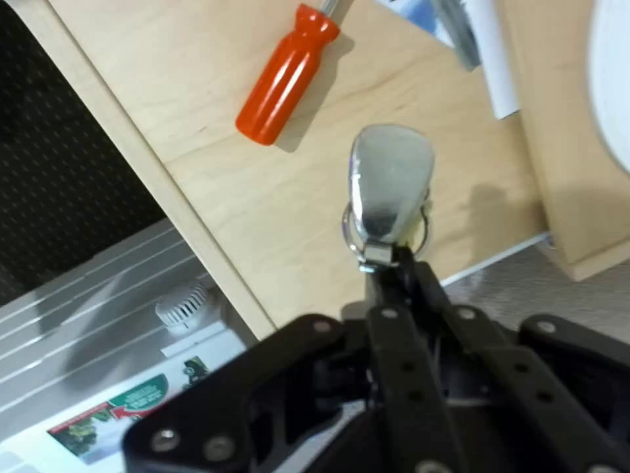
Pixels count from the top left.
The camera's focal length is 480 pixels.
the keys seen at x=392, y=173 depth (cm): 16.6
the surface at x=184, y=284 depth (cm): 55.7
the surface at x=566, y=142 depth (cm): 34.2
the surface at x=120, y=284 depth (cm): 77.3
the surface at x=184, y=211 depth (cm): 36.3
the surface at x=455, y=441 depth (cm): 7.5
